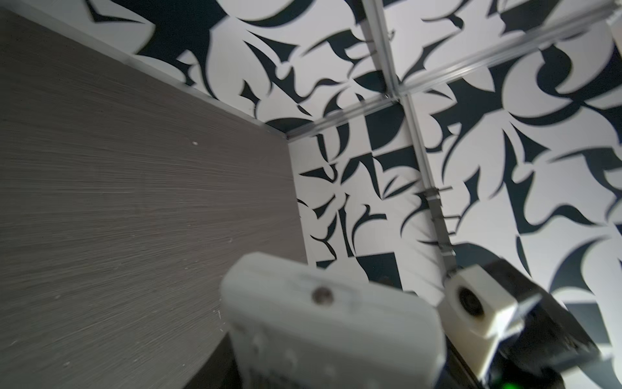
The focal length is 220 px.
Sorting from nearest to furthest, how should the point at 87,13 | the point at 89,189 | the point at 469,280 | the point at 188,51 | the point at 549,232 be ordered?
1. the point at 469,280
2. the point at 89,189
3. the point at 87,13
4. the point at 188,51
5. the point at 549,232

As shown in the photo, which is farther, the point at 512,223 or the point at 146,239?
the point at 512,223

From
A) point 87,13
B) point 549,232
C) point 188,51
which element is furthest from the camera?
point 549,232

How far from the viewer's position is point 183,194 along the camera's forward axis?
0.416m

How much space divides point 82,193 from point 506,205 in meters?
0.902

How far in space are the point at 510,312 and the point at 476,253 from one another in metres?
0.607

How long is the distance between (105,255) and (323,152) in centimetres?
66.4

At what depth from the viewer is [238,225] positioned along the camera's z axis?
517 millimetres

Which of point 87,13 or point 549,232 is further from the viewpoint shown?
point 549,232

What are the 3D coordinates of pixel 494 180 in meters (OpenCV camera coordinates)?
(0.505, -0.014, 0.625)

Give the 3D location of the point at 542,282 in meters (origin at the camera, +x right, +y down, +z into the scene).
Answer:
(0.588, 0.238, 0.573)

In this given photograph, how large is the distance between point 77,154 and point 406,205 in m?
0.752

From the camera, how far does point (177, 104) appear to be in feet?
1.473

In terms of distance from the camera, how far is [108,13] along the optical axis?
0.334 metres

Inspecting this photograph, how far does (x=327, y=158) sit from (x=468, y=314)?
2.317 feet

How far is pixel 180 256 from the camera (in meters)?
0.386

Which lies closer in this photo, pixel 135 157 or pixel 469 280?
pixel 469 280

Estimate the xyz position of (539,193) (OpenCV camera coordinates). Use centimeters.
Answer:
(59.3, 1.9, 58.4)

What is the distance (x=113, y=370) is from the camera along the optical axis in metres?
0.281

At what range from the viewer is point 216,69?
19.21 inches

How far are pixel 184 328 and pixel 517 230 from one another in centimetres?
81.5

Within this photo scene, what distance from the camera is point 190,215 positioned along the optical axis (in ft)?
1.373

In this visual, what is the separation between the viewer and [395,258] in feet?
2.365
